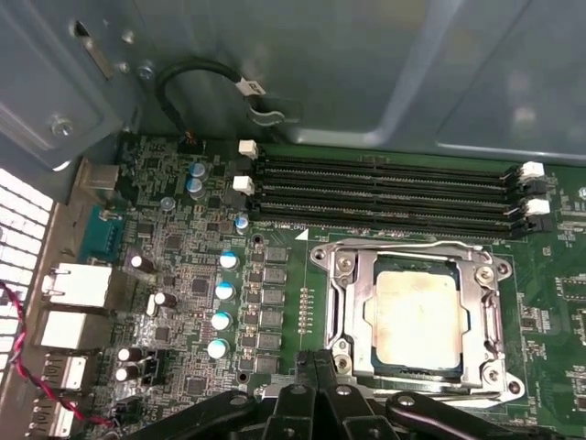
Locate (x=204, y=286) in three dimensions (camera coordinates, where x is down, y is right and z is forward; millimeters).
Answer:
(31, -43, 179)

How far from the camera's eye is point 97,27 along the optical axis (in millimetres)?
125

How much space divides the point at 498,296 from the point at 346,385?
0.340 feet

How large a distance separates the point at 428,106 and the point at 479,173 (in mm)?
57

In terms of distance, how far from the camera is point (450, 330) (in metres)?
0.167

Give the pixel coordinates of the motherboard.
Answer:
[183, 293]

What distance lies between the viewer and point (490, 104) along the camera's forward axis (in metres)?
0.163

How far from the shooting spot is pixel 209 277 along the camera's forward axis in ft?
0.594

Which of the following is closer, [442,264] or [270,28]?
[270,28]

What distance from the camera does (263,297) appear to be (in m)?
0.172

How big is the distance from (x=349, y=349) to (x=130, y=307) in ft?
0.350

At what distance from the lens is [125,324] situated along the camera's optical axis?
0.173 meters

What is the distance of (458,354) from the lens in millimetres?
164

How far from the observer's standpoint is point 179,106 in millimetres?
177

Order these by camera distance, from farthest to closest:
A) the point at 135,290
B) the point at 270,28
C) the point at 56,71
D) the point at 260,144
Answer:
the point at 260,144
the point at 135,290
the point at 270,28
the point at 56,71

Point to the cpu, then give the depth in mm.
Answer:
(417, 320), 169 mm

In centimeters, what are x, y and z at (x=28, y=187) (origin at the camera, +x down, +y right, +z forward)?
(-1.4, -10.0, 13.7)

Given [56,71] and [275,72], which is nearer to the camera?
[56,71]
